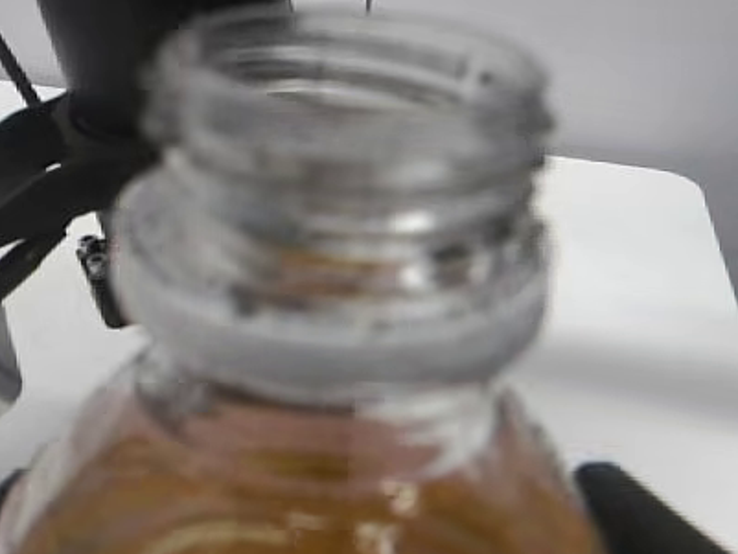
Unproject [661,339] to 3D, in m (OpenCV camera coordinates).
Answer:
(0.144, 0.031, 0.465)

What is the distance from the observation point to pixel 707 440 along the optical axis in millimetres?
394

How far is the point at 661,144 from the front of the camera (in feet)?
2.239

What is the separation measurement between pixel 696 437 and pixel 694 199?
0.275m

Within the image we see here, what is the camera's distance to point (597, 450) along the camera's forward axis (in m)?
0.379

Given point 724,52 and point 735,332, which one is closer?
point 735,332

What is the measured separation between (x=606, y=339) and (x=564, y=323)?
2.2cm

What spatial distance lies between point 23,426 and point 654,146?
50.2 cm

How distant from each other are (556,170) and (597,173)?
28 millimetres

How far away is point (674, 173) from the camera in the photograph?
0.694m

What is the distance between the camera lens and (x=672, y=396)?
1.379 feet

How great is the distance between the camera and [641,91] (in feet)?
2.188

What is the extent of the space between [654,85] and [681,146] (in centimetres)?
5.1

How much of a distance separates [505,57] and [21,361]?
42.5cm

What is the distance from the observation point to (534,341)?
1.412 ft

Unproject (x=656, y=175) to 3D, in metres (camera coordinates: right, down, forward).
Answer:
(0.203, -0.072, 0.664)

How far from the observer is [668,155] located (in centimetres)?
68.5

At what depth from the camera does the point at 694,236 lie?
580 mm

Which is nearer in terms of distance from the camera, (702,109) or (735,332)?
(735,332)

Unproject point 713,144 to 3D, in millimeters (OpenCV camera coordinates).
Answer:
(246, -95, 676)
